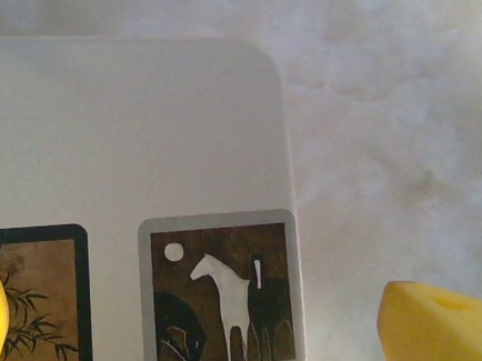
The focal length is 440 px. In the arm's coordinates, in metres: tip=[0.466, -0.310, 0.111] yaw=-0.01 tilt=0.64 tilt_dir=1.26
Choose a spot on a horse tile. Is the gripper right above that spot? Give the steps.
Horse tile: at (221, 299)
Where the gripper would land: (186, 296)
Error right in the image ~ 0.008 m
Error up in the image ~ -0.001 m
Image right, in the arm's axes = (cos(yaw), sin(yaw)) = (cos(-0.01), sin(-0.01)) = (1.000, -0.010)
Image up, in the arm's axes = (-sin(yaw), cos(yaw)) = (0.010, 1.000)
Move = error right * image right + error up * image up = 0.008 * (1.000, -0.010) + (-0.001) * (0.010, 1.000) = (0.008, -0.001) m
New position = tip + move = (0.466, -0.310) + (0.008, -0.001) = (0.474, -0.311) m
Distance to move = sqrt(0.008**2 + (-0.001)**2) = 0.008 m
Lined up (within 0.02 m)? 0.008 < 0.02, so yes
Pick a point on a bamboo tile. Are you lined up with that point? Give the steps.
Bamboo tile: at (50, 326)
Where the gripper would land: (186, 296)
Error right in the image ~ -0.030 m
Error up in the image ~ -0.005 m
Image right, in the arm's axes = (cos(yaw), sin(yaw)) = (cos(-0.01), sin(-0.01)) = (1.000, -0.010)
Image up, in the arm's axes = (-sin(yaw), cos(yaw)) = (0.010, 1.000)
Move = error right * image right + error up * image up = -0.030 * (1.000, -0.010) + (-0.005) * (0.010, 1.000) = (-0.030, -0.005) m
New position = tip + move = (0.466, -0.310) + (-0.030, -0.005) = (0.436, -0.315) m
Distance to move = sqrt((-0.030)**2 + (-0.005)**2) = 0.030 m
Lined up (within 0.02 m)? 0.030 >= 0.02, so no
